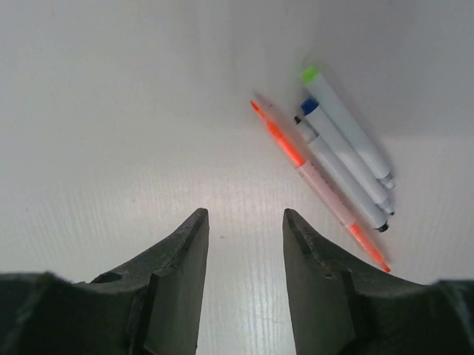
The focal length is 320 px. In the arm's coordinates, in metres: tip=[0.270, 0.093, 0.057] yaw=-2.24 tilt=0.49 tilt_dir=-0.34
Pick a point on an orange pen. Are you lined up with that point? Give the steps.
Orange pen: at (306, 169)
Going straight down, the gripper lands at: (260, 171)
Offset right in the image ≈ 0.028 m
Offset up in the image ≈ 0.004 m
Image right, in the arm's axes = (cos(yaw), sin(yaw)) = (cos(-2.24), sin(-2.24)) = (-0.620, -0.784)
Image up, in the arm's axes = (-sin(yaw), cos(yaw)) = (0.784, -0.620)
Move = offset right * image right + offset up * image up = 0.028 * (-0.620, -0.784) + 0.004 * (0.784, -0.620) = (-0.014, -0.024) m
Target = tip + move = (0.270, 0.093) + (-0.014, -0.024) = (0.256, 0.069) m
Distance to move = sqrt((-0.014)^2 + (-0.024)^2) = 0.028 m
Lined up (within 0.02 m)? 0.028 >= 0.02, so no
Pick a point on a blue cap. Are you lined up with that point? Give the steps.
Blue cap: at (308, 106)
Going straight down, the gripper lands at: (260, 171)
Offset right in the image ≈ 0.026 m
Offset up in the image ≈ 0.041 m
Image right, in the arm's axes = (cos(yaw), sin(yaw)) = (cos(-2.24), sin(-2.24)) = (-0.620, -0.784)
Image up, in the arm's axes = (-sin(yaw), cos(yaw)) = (0.784, -0.620)
Move = offset right * image right + offset up * image up = 0.026 * (-0.620, -0.784) + 0.041 * (0.784, -0.620) = (0.016, -0.046) m
Target = tip + move = (0.270, 0.093) + (0.016, -0.046) = (0.286, 0.047) m
Distance to move = sqrt(0.016^2 + (-0.046)^2) = 0.049 m
Lined up (within 0.02 m)? 0.049 >= 0.02, so no
